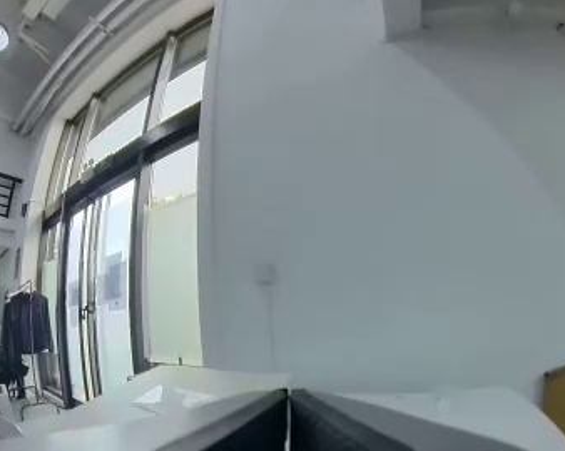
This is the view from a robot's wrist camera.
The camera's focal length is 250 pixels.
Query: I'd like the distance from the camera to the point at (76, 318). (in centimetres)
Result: That's 222.6 centimetres.
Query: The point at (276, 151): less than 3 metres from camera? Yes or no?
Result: Yes
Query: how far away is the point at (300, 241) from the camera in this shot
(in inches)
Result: 42.0 inches or so.
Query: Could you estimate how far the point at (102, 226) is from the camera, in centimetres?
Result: Somewhere near 229.3 centimetres.
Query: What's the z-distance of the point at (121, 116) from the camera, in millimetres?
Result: Its depth is about 2898 millimetres.
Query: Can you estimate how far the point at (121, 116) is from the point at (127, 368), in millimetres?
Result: Best guess: 2965 millimetres.
